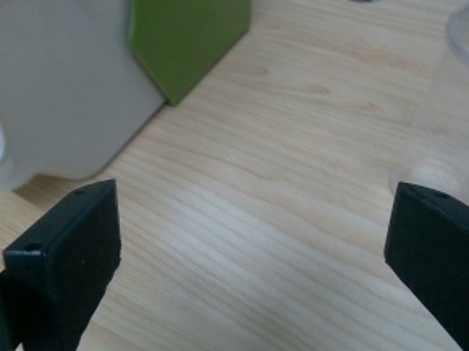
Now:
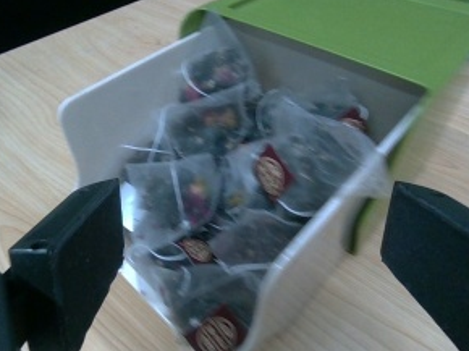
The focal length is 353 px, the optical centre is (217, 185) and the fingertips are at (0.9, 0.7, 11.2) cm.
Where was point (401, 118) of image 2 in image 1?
out of view
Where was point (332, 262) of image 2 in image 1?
[135, 97]
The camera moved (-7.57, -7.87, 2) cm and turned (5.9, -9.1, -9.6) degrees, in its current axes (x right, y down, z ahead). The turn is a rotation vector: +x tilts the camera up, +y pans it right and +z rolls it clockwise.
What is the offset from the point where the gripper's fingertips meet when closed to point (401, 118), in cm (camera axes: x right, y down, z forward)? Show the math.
Match in image 1: out of view, so can't triangulate
Depth ≈ 16.4 cm
Right of the camera = (x − centre x) × depth ÷ focal length = (401 − 217) × 16.4 ÷ 353 = 8.5 cm
Down from the camera = (y − centre y) × depth ÷ focal length = (118 − 185) × 16.4 ÷ 353 = -3.1 cm
Offset = (right, down, depth) − fingertips = (8.5, -3.1, 16.4) − (0.9, 0.7, 11.2) = (7.6, -3.8, 5.2) cm
Would closing now pinch that exact spot? no
